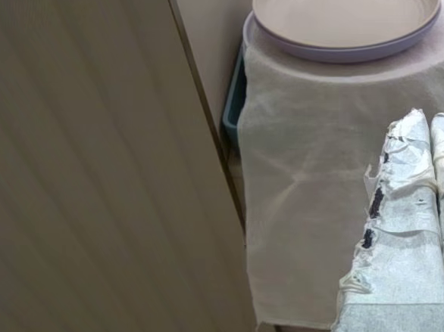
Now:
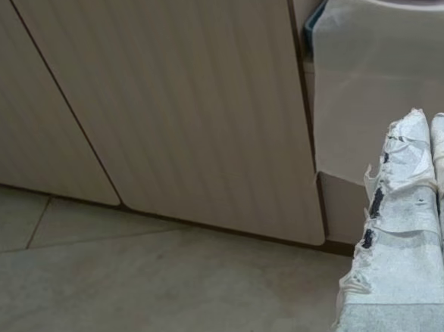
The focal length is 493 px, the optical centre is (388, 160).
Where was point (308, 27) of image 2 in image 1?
[229, 123]
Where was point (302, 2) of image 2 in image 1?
[214, 93]
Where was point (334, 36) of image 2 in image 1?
[267, 130]
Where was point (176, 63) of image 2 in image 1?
[41, 204]
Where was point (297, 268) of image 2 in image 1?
out of view
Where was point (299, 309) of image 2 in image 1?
out of view
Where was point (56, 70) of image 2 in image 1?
out of view
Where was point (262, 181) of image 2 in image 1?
[190, 309]
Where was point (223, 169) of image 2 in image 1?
[134, 308]
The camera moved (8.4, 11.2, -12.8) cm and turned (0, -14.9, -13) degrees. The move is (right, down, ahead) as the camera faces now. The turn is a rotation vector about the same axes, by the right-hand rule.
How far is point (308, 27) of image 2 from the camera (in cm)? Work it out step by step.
In image 1: (229, 123)
Lens distortion: small
With the camera's turn undone = (229, 123) rotated by (0, 14.9, 13) degrees = (373, 106)
Shift in y = 106 − 27 = 79 px
Pixels from centre = 106 − 160 = -54 px
Depth = (focal length × move down − pixels from centre × move ahead) / shift = (493 × 11.2 − (-54) × (-12.8)) / 79 = (5521.6 − 691.2) / 79 = 4830.4 / 79 = 61.1 cm
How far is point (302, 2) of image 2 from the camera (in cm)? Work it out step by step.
In image 1: (214, 93)
Lens distortion: small
With the camera's turn undone = (214, 93) rotated by (0, 14.9, 13) degrees = (366, 75)
Shift in y = 75 − 2 = 73 px
Pixels from centre = 75 − 160 = -85 px
Depth = (focal length × move down − pixels from centre × move ahead) / shift = (493 × 11.2 − (-85) × (-12.8)) / 73 = (5521.6 − 1088) / 73 = 4433.6 / 73 = 60.7 cm
